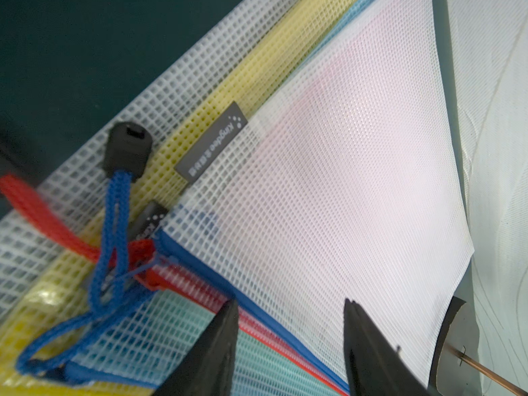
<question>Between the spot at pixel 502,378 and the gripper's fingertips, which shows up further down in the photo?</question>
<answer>The spot at pixel 502,378.</answer>
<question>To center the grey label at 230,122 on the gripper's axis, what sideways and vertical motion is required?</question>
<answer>Left: 2.7 cm and up: 6.8 cm.</answer>
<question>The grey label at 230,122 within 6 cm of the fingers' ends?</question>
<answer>No.</answer>
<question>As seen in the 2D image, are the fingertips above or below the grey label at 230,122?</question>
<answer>Below.</answer>
